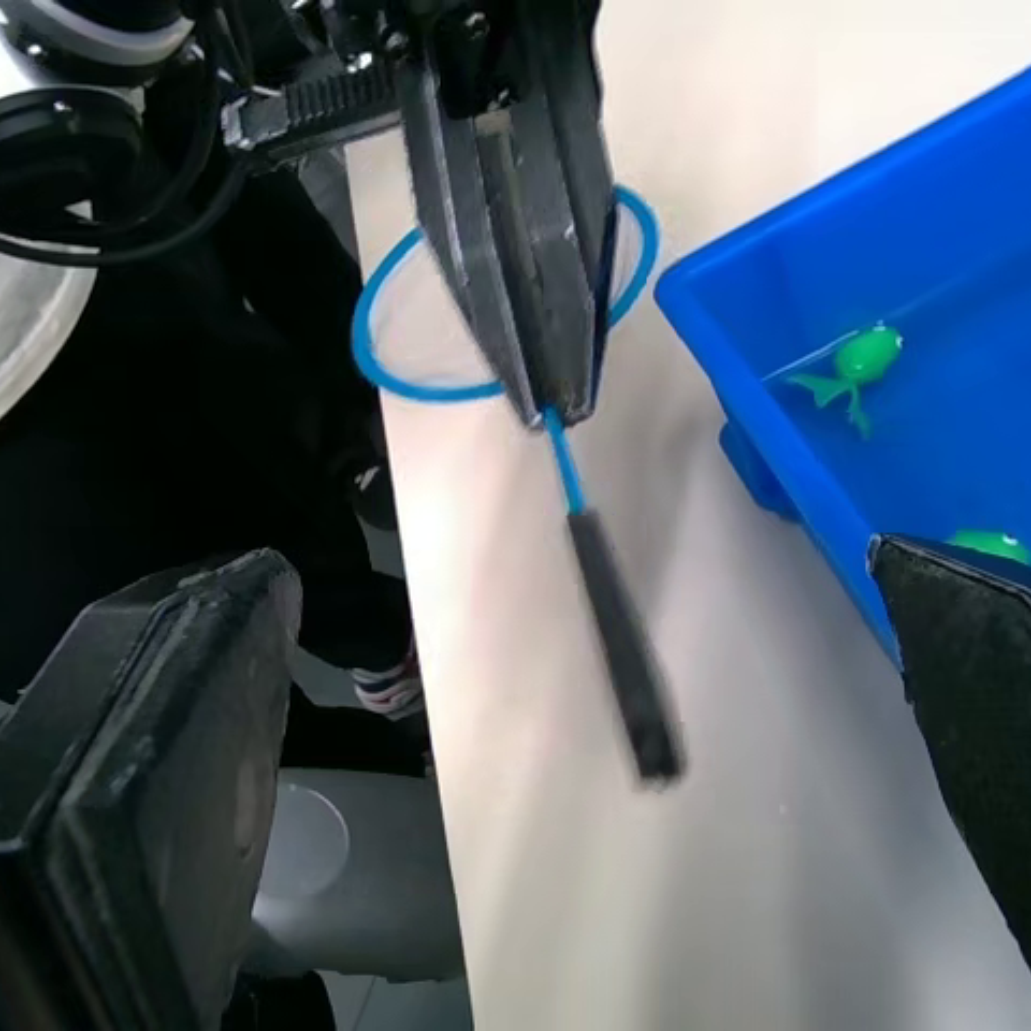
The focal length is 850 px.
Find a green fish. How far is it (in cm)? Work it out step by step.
Pixel: (866, 355)
Endpoints: (832, 400), (881, 326)
Span in the image = sqrt((881 - 832)**2 + (400 - 326)**2) = 89 px
True span ~ 2.8 cm
Depth = focal length * true span / span in the image = 850 * 2.8 / 89 = 26.7 cm
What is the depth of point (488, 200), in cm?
13.5
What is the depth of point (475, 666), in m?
0.313
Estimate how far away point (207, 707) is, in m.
0.067
